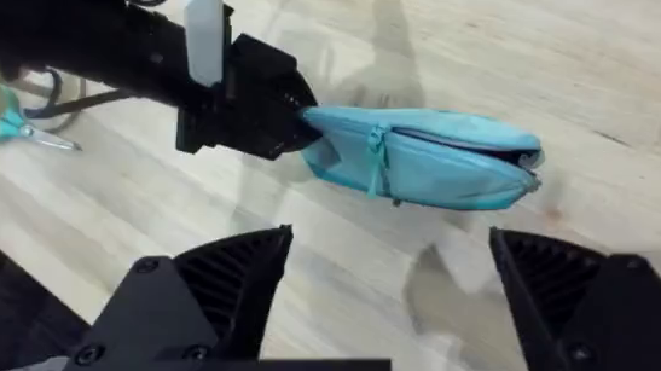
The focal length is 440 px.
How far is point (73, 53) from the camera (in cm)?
25.3
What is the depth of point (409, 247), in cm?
44.2
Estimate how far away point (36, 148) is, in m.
0.62
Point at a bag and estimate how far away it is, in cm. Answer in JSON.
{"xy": [430, 157], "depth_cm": 35.5}
